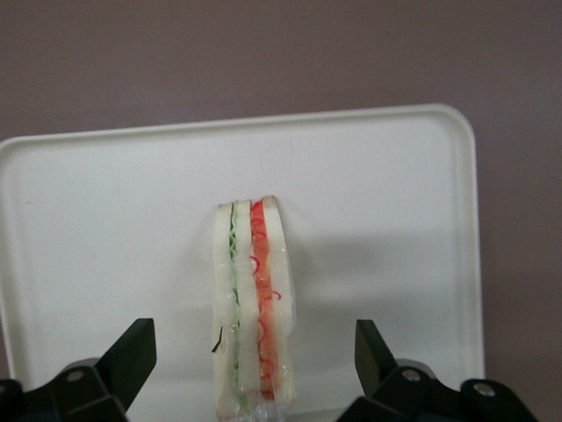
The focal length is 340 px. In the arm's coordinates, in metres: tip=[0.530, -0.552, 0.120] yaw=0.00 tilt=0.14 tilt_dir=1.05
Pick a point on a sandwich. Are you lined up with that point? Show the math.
Sandwich: pixel (254, 303)
Going straight down, the gripper lands at: (258, 294)
Error right in the image ≈ -0.002 m
Error up in the image ≈ -0.005 m
Image right, in the arm's axes = (cos(yaw), sin(yaw)) = (cos(0.00), sin(0.00)) = (1.000, 0.000)
Image up, in the arm's axes = (-sin(yaw), cos(yaw)) = (0.000, 1.000)
Move = error right · image right + error up · image up = -0.002 · (1.000, 0.000) + (-0.005) · (0.000, 1.000) = (-0.002, -0.005) m
New position = tip + move = (0.530, -0.552) + (-0.002, -0.005) = (0.528, -0.557) m
Distance to move = √((-0.002)² + (-0.005)²) = 0.005 m
Lined up (within 0.02 m)? 0.005 < 0.02, so yes
